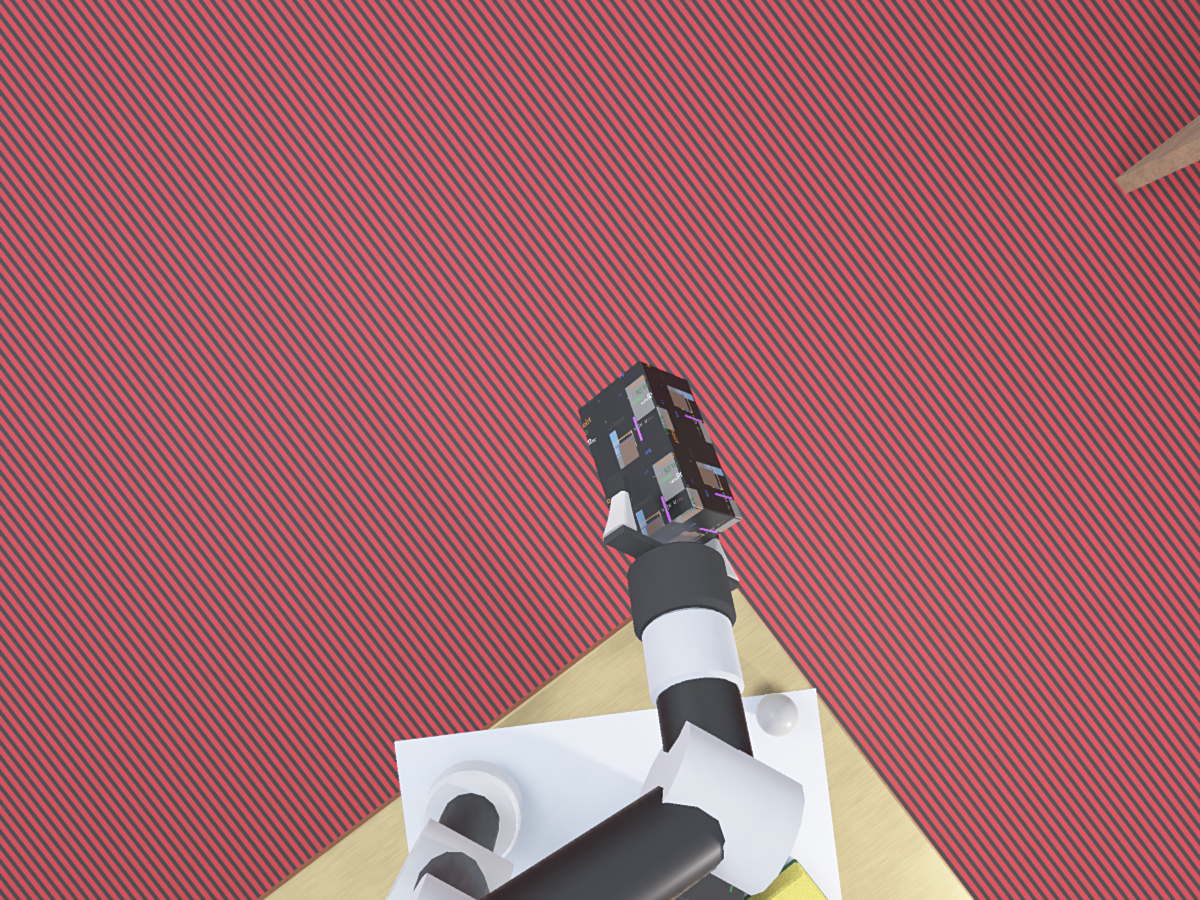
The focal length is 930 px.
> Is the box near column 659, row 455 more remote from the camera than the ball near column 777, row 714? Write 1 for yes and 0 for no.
0
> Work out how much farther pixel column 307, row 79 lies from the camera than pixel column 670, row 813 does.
Pixel column 307, row 79 is farther by 111.1 cm.
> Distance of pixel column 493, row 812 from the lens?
84.3 cm or so.
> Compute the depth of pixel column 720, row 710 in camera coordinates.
About 57.0 cm from the camera.
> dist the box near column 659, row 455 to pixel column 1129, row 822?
I'd say 147.1 cm.
